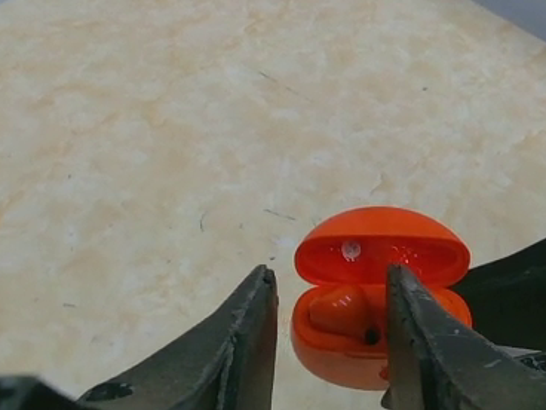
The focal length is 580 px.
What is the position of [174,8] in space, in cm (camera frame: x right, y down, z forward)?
(-9.8, -19.7, 59.1)

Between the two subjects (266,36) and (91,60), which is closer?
(91,60)

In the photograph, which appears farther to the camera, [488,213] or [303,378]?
[488,213]

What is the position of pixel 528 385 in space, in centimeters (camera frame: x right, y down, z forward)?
(3.3, 2.3, 7.2)

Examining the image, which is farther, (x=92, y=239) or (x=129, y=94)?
(x=129, y=94)

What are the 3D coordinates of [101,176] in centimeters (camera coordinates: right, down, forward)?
(-12.6, -2.2, 44.5)

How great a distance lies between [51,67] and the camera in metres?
0.523

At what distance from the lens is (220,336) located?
9.9cm

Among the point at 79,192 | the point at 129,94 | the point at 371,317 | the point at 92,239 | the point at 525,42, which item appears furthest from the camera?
the point at 525,42

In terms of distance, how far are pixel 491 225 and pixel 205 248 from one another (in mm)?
213

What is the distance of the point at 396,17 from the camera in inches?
23.70

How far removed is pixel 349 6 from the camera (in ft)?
2.002

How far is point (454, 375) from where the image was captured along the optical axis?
7.8 cm

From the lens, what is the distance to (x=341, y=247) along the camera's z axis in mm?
152

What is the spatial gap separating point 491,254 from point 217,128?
238mm

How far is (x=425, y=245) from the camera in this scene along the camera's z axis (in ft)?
0.489

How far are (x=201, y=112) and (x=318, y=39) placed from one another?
15.4 cm

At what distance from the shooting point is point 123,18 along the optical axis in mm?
577

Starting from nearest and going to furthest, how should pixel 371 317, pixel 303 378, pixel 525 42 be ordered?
pixel 371 317
pixel 303 378
pixel 525 42

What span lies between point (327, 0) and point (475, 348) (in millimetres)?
578

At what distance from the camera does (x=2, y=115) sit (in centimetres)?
48.3

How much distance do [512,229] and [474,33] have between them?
26.1cm

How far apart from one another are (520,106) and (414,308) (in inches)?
18.37
